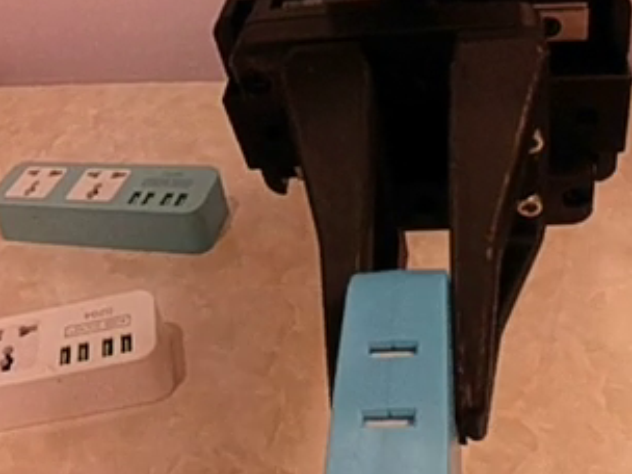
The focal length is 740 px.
camera range gap point [267, 371] over point [483, 28]	8.3in
point [15, 53] → point [69, 181] length	14.8in
Distance (point [96, 379], point [267, 371])	3.3in
